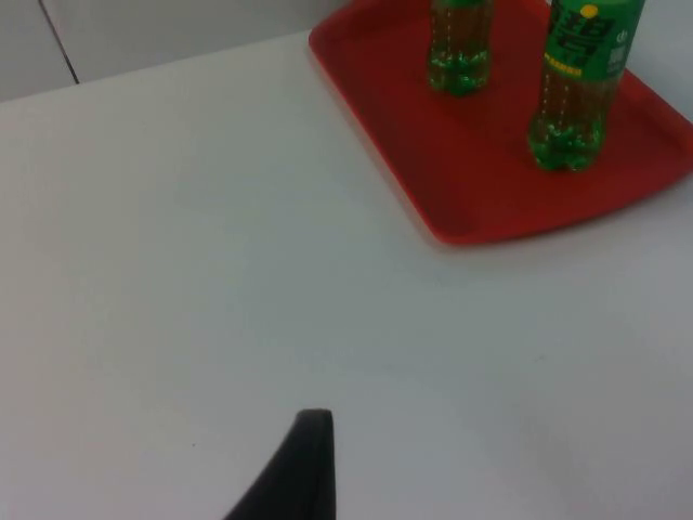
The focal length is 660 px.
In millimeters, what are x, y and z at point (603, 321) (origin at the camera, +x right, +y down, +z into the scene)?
(180, 35, 475)

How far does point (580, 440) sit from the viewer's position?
0.42m

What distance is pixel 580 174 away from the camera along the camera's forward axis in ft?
1.86

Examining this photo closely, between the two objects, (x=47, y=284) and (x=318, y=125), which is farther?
(x=318, y=125)

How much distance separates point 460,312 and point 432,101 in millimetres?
251

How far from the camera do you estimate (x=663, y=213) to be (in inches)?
21.16

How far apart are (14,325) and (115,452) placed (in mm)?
146

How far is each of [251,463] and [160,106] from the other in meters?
0.40

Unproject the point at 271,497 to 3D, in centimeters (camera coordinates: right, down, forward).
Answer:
(-1.0, 2.9, 8.6)

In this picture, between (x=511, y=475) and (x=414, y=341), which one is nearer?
(x=511, y=475)

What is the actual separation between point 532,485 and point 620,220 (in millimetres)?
241

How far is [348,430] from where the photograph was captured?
433mm

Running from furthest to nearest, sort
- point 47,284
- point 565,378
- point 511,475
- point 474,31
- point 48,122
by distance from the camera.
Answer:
point 48,122 > point 474,31 > point 47,284 > point 565,378 > point 511,475

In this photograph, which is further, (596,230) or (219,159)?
(219,159)

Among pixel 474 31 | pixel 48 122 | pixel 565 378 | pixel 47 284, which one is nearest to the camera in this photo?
pixel 565 378

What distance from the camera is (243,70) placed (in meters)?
0.71

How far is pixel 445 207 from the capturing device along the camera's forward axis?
55.1 centimetres

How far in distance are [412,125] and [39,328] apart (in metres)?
0.36

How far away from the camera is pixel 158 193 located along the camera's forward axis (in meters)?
0.59

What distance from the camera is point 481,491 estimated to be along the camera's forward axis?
40.3 cm

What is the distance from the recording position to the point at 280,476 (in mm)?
92

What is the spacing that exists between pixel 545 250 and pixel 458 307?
8.9 cm

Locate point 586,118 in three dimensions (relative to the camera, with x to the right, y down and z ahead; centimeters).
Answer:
(18.8, -12.2, 53.4)
